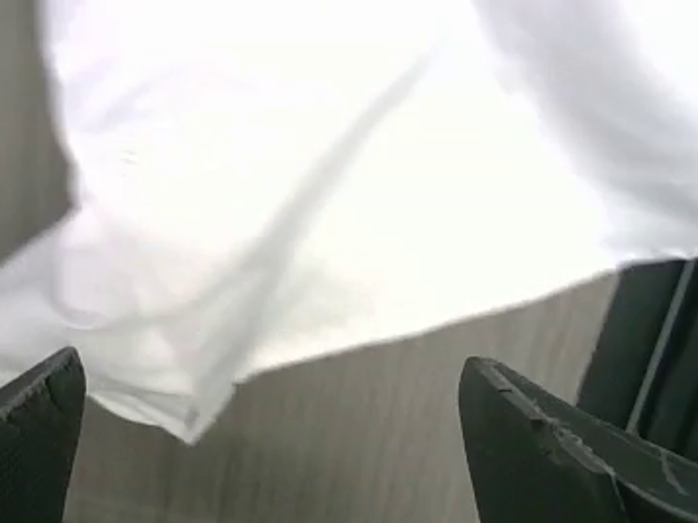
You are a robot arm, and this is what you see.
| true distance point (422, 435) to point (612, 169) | 5.3 inches |
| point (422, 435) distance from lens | 12.8 inches |
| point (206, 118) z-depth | 10.2 inches |
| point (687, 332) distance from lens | 12.0 inches |
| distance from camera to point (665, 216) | 10.1 inches |
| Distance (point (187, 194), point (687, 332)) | 7.8 inches |
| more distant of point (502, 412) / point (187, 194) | Point (187, 194) |
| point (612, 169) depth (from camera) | 10.1 inches |
